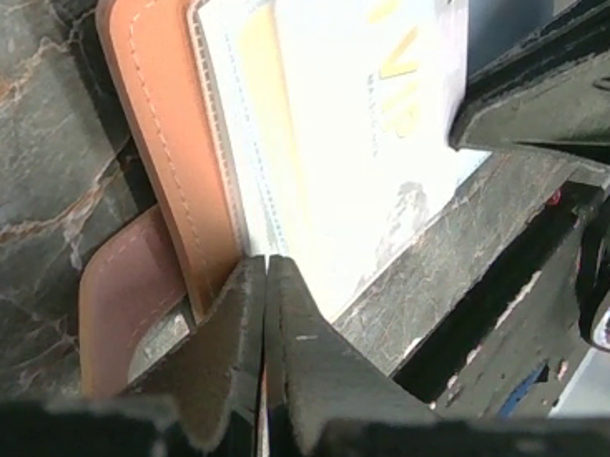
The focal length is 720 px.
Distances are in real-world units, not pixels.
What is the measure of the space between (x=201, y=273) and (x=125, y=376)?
0.024 meters

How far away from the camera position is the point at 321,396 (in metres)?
0.081

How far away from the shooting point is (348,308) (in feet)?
0.641

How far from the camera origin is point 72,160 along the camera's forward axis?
4.35 inches

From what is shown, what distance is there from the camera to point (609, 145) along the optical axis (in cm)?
19.5

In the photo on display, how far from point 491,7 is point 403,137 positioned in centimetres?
4.4

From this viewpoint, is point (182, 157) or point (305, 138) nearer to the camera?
point (182, 157)

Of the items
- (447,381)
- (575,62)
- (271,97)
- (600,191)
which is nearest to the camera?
(271,97)

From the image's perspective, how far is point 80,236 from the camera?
4.59 inches

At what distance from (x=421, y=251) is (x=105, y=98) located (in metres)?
0.129

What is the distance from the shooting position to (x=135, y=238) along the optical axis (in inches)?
4.92

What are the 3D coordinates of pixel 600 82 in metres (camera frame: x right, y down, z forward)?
(0.071, -0.035, 0.174)

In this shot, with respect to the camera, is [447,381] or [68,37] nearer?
[68,37]

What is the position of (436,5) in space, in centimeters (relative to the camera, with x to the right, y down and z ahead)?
(2.9, -4.9, 15.6)

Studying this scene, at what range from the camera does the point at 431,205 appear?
0.637 feet

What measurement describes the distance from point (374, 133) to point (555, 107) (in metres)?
0.051

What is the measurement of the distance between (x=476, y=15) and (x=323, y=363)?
114 mm

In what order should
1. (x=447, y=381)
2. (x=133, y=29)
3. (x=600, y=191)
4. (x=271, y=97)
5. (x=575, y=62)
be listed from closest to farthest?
(x=133, y=29) < (x=271, y=97) < (x=575, y=62) < (x=447, y=381) < (x=600, y=191)

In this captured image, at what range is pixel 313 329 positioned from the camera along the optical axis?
10.4 centimetres

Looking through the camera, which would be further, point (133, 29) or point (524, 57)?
point (524, 57)

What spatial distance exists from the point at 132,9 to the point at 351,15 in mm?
50

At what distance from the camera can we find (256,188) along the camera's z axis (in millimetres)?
134

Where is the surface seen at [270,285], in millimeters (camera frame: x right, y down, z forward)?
(-6, 10, 127)
